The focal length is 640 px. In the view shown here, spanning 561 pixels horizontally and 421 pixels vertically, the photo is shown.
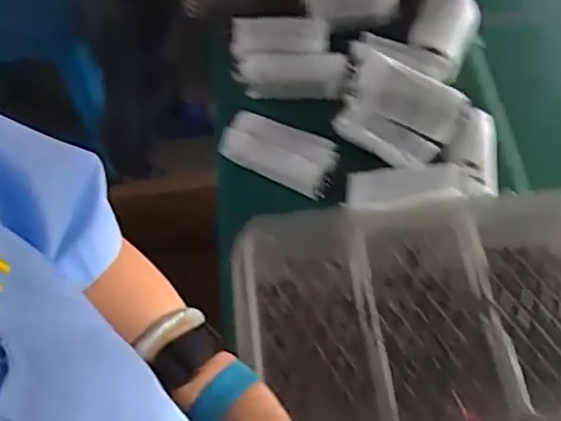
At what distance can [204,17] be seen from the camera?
904mm

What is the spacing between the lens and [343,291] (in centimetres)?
53.3

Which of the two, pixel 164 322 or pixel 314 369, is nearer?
pixel 164 322

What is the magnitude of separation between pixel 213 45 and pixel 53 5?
0.513 meters

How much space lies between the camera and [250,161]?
74.3 cm

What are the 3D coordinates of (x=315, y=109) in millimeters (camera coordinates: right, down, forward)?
(45, -128, 813)

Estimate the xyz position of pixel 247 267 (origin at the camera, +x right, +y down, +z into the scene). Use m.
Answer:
(-0.027, 0.046, 0.522)

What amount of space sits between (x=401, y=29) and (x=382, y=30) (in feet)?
0.081

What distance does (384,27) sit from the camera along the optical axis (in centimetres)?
84.5

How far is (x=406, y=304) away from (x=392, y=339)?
0.038m

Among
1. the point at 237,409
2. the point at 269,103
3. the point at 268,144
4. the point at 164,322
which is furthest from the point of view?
the point at 269,103

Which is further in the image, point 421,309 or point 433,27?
point 433,27

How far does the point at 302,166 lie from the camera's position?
72.0cm

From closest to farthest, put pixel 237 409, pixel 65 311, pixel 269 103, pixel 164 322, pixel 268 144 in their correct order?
pixel 65 311
pixel 237 409
pixel 164 322
pixel 268 144
pixel 269 103

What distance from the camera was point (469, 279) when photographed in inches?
21.04

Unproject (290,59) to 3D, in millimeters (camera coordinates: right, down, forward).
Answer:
(12, -190, 810)

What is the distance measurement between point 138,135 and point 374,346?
1083 millimetres

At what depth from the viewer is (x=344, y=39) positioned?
81.3 cm

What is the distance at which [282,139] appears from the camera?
2.423ft

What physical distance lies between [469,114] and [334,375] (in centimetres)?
38.5

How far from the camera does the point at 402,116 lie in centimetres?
73.5

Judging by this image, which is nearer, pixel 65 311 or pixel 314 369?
pixel 65 311

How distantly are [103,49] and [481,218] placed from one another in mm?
988
